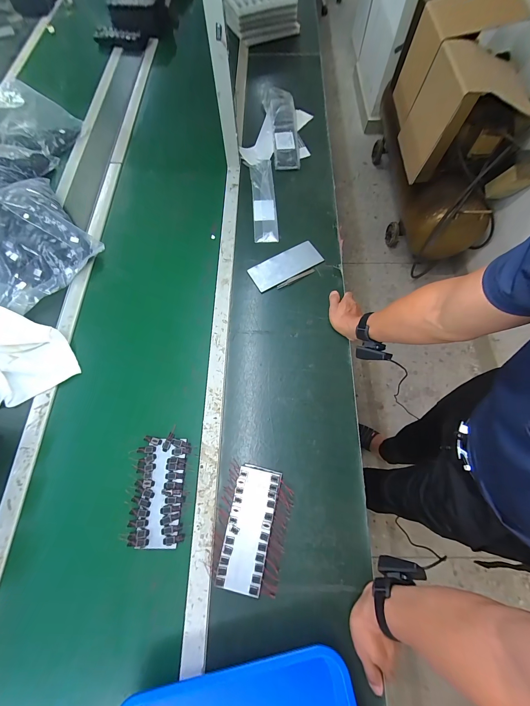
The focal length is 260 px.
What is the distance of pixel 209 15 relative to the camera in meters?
0.524

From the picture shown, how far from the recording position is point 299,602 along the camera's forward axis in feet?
1.536

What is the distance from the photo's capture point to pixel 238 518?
49.8 centimetres

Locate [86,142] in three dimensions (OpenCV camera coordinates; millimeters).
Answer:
(-579, -685, 858)

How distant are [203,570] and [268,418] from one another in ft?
0.986

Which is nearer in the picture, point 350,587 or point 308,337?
point 350,587

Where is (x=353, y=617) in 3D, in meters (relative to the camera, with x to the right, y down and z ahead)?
(0.152, 0.452, 0.451)

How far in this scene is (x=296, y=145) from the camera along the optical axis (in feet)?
2.873

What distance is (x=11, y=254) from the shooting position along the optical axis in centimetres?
67.6

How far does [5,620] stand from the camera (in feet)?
1.794

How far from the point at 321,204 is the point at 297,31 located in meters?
0.920

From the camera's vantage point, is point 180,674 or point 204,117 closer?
point 180,674

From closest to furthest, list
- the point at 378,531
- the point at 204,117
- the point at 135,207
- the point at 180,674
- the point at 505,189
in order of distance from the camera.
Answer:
the point at 180,674 < the point at 204,117 < the point at 135,207 < the point at 378,531 < the point at 505,189

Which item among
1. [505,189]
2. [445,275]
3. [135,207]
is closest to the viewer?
[135,207]

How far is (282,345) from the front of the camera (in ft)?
2.128

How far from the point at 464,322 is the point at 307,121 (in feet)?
3.385

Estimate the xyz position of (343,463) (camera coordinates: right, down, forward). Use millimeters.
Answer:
(163, 230, 551)

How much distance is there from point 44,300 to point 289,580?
0.826 meters

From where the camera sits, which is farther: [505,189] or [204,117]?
[505,189]

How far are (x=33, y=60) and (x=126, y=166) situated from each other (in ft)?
1.942

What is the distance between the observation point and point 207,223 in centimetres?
77.2

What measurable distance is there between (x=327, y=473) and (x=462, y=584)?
106.8cm

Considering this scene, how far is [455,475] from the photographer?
0.543 metres
